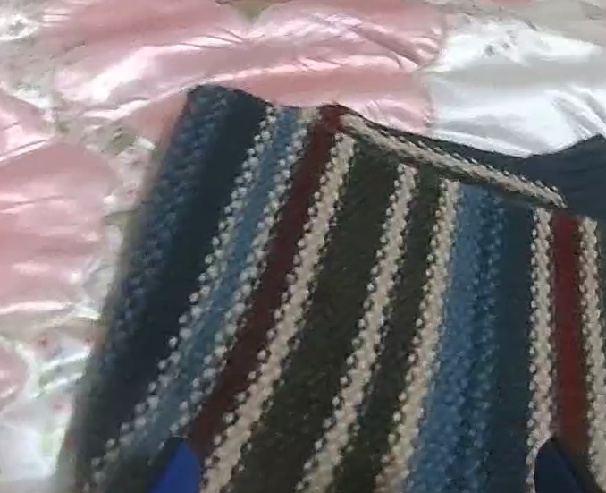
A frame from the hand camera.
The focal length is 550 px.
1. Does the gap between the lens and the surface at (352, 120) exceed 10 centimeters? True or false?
True
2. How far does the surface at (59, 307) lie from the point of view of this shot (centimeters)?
Around 17.0 centimeters.
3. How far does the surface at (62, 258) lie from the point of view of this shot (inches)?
The surface at (62, 258) sits about 7.1 inches away.
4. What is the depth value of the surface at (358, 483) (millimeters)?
145 millimeters, roughly.
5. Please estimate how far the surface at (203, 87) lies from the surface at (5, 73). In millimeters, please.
Roughly 102 millimeters in a straight line.
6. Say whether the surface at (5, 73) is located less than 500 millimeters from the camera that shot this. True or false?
True
